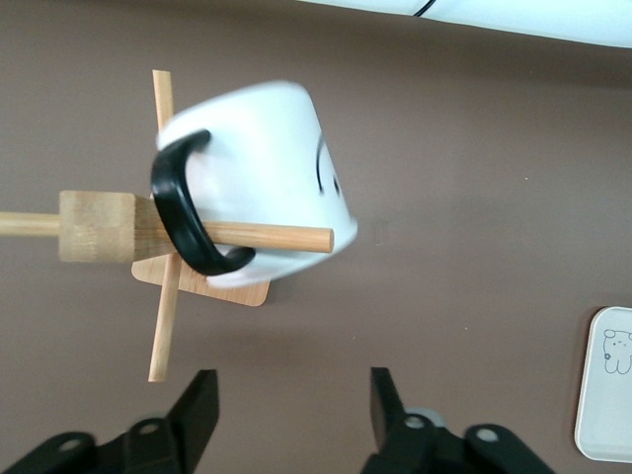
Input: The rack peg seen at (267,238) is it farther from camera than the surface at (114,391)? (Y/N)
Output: N.
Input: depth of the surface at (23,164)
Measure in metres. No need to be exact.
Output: ~0.43 m.
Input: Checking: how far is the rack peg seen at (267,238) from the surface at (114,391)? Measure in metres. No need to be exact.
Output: ~0.42 m.
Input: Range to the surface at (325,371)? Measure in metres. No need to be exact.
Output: ~0.49 m.
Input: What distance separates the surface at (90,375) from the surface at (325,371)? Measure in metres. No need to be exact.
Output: ~0.28 m.
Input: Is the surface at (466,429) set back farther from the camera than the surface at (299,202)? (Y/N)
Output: Y.
